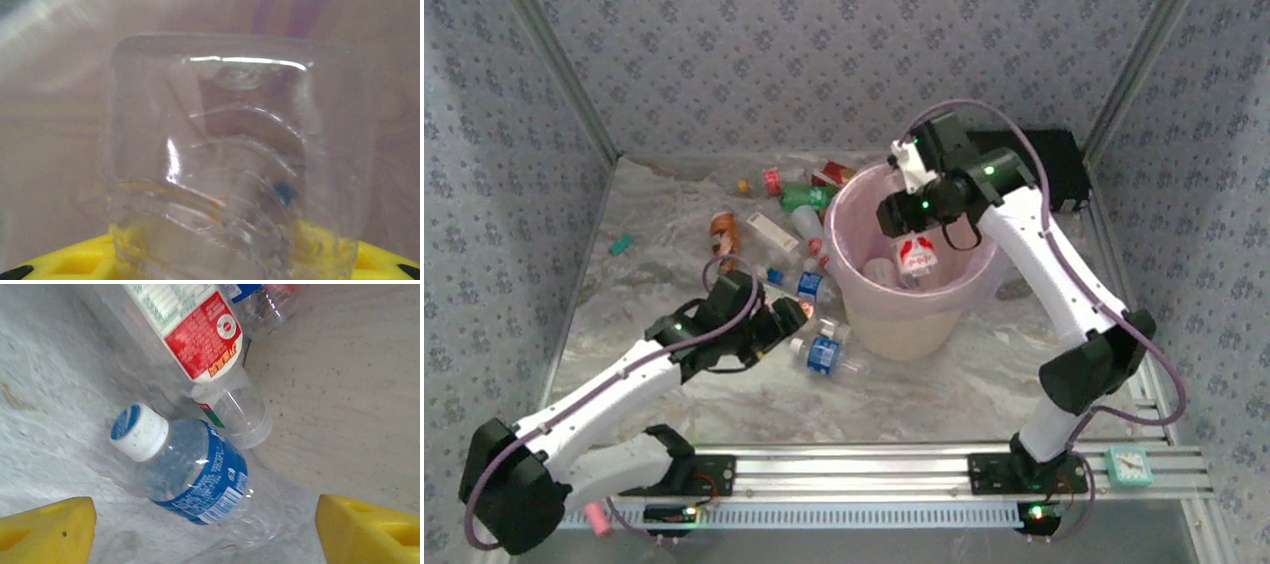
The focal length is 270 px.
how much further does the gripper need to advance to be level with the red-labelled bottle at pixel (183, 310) That'd be 8 centimeters.
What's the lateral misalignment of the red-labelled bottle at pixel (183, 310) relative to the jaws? Roughly 1 centimeter to the left.
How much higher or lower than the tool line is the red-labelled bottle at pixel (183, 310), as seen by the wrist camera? Around 6 centimeters up, I think.
